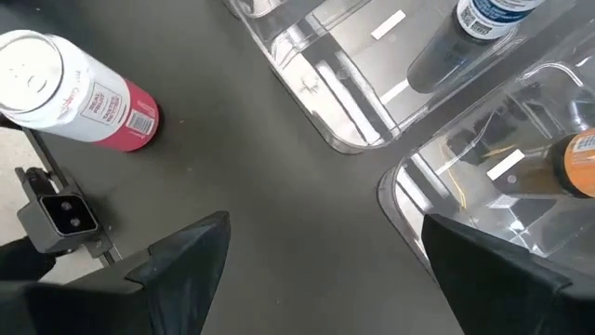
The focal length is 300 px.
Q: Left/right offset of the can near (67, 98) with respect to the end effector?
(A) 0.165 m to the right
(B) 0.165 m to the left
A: (B) 0.165 m to the left
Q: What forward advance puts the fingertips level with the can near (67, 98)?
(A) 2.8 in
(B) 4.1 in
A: (B) 4.1 in
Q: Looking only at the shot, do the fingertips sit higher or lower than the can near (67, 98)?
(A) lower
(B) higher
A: (A) lower
